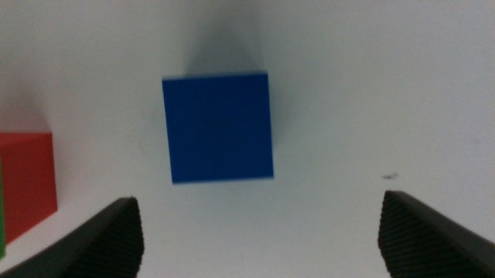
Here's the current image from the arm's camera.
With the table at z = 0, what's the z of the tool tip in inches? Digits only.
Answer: 3.8
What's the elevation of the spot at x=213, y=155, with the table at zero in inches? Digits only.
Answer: 1.8
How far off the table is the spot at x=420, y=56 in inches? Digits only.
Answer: 0.0
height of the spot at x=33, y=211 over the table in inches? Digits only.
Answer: 0.7
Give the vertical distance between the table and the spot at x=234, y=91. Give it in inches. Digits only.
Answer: 1.8
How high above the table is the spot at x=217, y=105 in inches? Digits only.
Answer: 1.8
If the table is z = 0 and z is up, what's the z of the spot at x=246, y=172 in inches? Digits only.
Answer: 1.7
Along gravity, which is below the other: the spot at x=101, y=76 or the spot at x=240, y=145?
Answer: spot at x=101, y=76
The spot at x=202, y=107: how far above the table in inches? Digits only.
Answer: 1.8
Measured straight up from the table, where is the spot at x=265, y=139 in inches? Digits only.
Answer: 1.7
